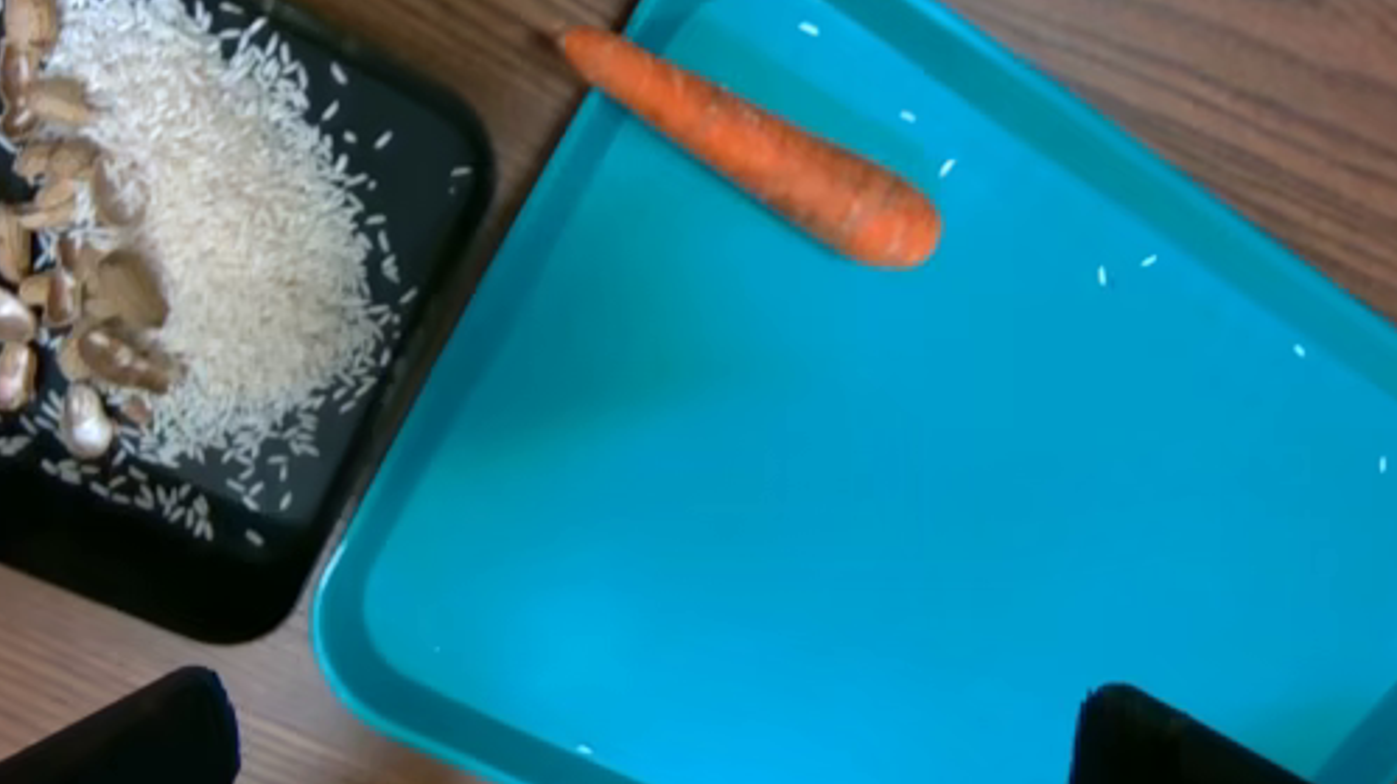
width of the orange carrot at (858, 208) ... 2.2cm
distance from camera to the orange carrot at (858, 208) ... 27.0cm
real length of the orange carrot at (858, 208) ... 12.2cm
